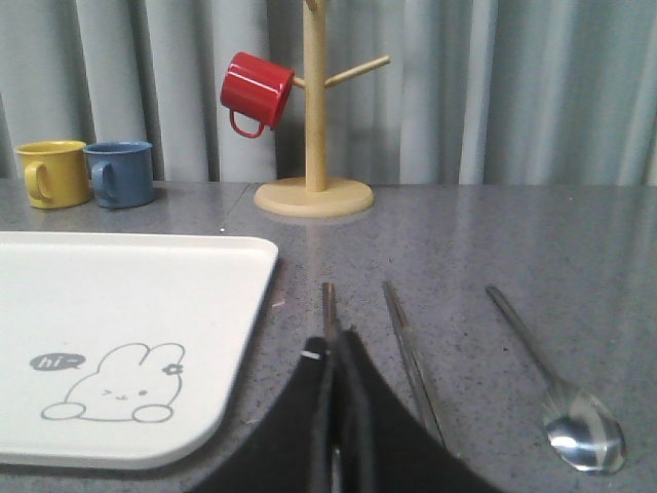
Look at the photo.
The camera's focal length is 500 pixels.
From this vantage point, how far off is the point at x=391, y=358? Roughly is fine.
31 cm
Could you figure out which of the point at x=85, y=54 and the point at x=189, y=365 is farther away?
the point at x=85, y=54
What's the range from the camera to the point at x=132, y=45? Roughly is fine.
70 cm
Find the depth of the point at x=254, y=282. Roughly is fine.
41 cm
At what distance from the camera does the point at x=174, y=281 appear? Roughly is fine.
41 cm
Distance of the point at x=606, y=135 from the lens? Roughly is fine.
70 cm
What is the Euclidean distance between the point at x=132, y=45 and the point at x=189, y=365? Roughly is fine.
55 cm
